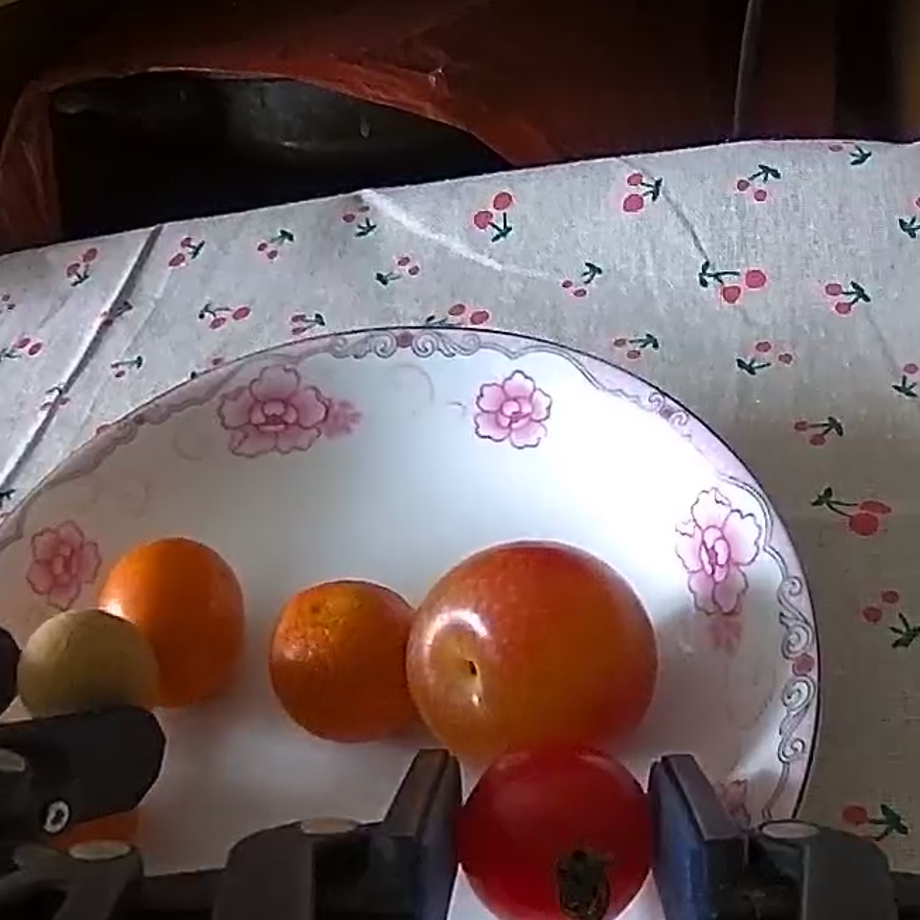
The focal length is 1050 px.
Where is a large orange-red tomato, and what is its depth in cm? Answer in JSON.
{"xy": [533, 647], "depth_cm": 16.9}
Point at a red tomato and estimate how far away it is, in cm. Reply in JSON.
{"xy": [556, 844], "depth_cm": 13.0}
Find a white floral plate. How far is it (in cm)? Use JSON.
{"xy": [329, 456], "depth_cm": 24.6}
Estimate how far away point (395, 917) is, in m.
0.095
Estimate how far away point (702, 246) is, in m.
0.292
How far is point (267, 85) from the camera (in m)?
0.383
